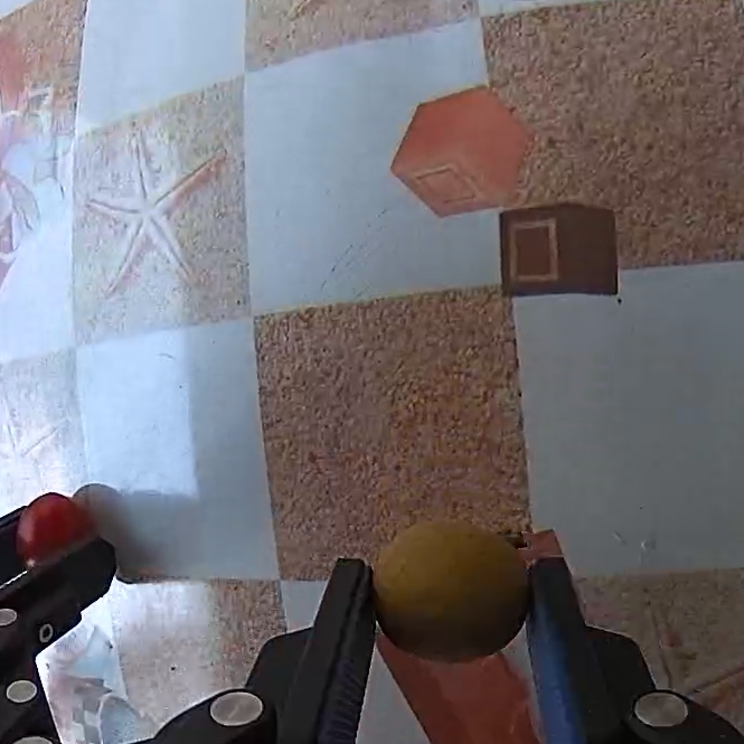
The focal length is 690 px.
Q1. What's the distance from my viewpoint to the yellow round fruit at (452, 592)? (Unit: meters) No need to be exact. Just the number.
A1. 0.11

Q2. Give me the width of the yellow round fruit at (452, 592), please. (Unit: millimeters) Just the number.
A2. 25

